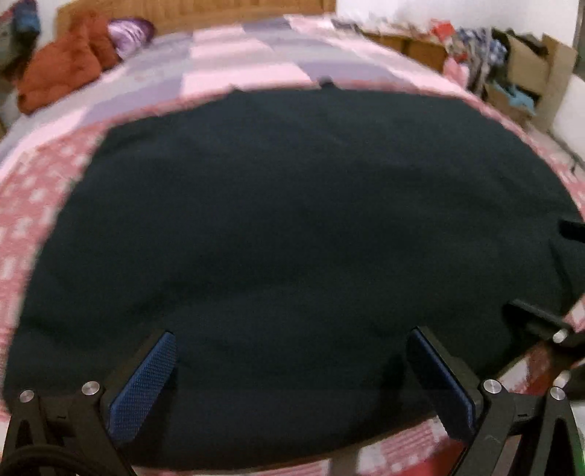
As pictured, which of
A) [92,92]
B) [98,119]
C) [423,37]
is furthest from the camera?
[423,37]

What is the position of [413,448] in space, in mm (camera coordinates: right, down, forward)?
(74, 125, 123)

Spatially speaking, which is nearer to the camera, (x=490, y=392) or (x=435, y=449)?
(x=490, y=392)

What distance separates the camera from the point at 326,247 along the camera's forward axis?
169mm

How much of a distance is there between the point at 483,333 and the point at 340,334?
0.094 m

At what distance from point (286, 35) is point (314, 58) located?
534 mm

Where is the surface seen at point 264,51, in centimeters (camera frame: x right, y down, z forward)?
(-10.4, -67.6, 76.1)

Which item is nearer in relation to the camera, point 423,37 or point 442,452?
point 442,452

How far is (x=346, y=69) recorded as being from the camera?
62.6 centimetres

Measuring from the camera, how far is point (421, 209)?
19.3 cm

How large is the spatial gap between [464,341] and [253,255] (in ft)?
0.449

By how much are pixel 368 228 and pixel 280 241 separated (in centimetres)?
5.9

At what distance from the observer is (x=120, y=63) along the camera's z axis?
0.864 metres

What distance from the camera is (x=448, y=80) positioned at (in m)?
0.723

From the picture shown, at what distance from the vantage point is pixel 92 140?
39.4 cm

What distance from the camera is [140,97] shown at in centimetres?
51.5

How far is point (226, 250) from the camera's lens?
0.163 metres

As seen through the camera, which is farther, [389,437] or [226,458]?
[389,437]

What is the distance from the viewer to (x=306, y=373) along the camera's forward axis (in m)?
0.123

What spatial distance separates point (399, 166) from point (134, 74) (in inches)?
38.04

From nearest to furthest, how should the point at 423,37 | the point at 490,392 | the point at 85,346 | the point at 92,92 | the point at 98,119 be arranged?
the point at 490,392 → the point at 85,346 → the point at 98,119 → the point at 92,92 → the point at 423,37

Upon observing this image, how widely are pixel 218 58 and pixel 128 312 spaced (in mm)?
885

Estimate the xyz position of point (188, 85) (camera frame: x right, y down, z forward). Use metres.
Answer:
(-0.256, -0.389, 0.537)
